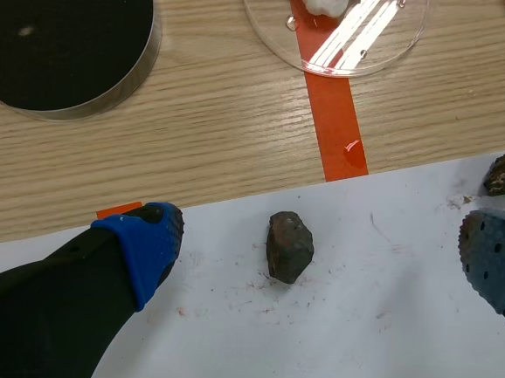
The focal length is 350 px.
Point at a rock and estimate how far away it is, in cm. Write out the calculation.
Position in the image: (290, 247)
Endpoints: (289, 211), (289, 284)
Size in the image = 284 - 211 = 73 px
Physical size ≈ 3.0 cm
Depth = focal length · physical size / size in the image = 350 · 3.0 / 73 = 14.4 cm
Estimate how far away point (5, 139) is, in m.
0.150
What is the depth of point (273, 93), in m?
0.160
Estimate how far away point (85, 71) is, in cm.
15.0
